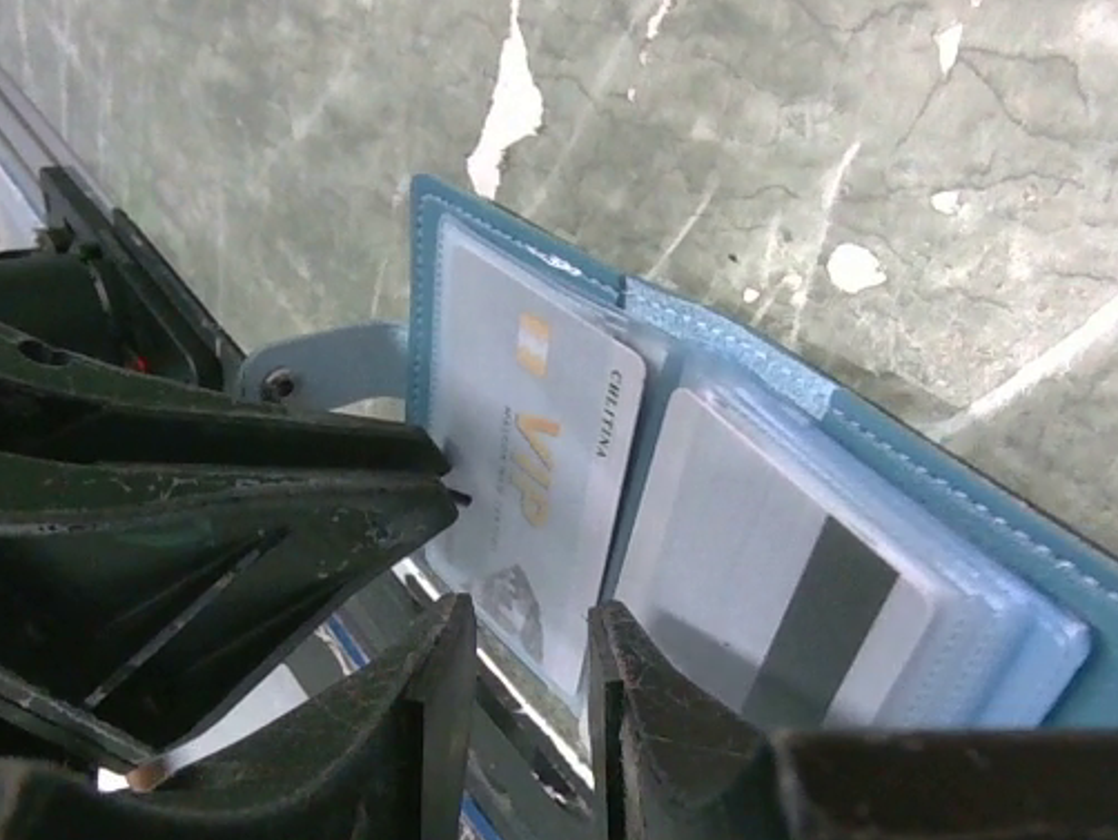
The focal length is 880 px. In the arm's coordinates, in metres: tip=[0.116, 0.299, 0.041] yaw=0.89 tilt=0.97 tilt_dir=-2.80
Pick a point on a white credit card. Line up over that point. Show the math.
White credit card: at (535, 391)
Going straight down, the gripper lands at: (623, 573)
Gap right in the image ≈ -0.026 m
Gap up in the image ≈ 0.028 m
Image right, in the arm's axes = (cos(yaw), sin(yaw)) = (cos(0.89), sin(0.89)) = (0.629, 0.777)
Image up, in the arm's axes = (-sin(yaw), cos(yaw)) = (-0.777, 0.629)
Move = gap right · image right + gap up · image up = -0.026 · (0.629, 0.777) + 0.028 · (-0.777, 0.629) = (-0.038, -0.003) m
Goal = tip + move = (0.116, 0.299) + (-0.038, -0.003) = (0.078, 0.296) m
Distance to move = √((-0.038)² + (-0.003)²) = 0.038 m
Lined up before moving (within 0.02 m)? 0.038 ≥ 0.02, so no
